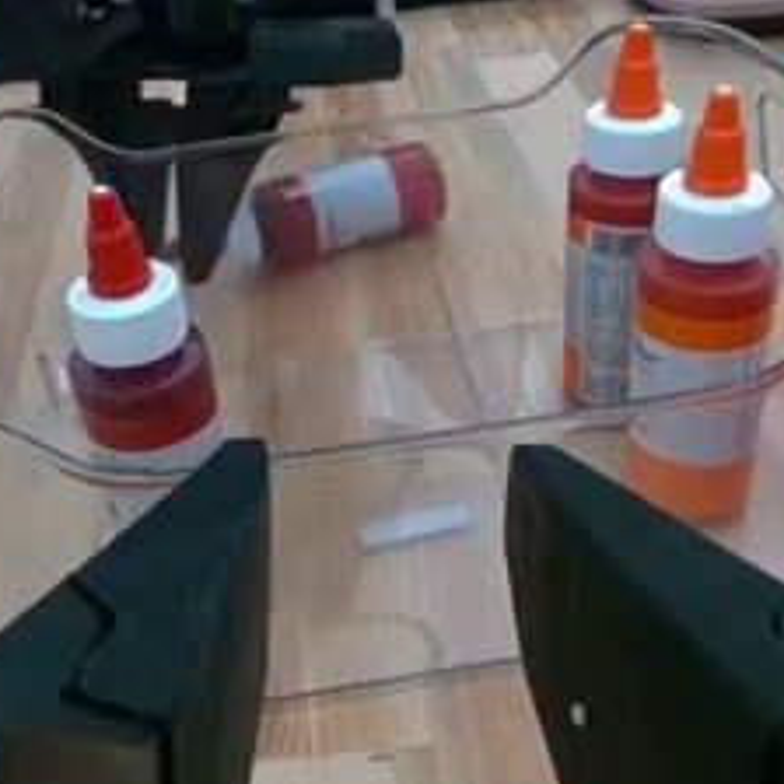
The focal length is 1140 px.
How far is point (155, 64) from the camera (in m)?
0.39
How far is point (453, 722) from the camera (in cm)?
27.4
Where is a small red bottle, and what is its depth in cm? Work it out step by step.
Pixel: (138, 365)
Edge pixels: (73, 350), (187, 315)
Span in the image = sqrt((187 - 73)^2 + (350 - 315)^2) = 119 px
True span: about 2.7 cm
Distance from the camera = focal length * true span / span in the image = 1140 * 2.7 / 119 = 25.9 cm
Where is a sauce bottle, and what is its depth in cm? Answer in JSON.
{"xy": [638, 131], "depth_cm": 29.3}
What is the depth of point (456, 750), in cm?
26.7
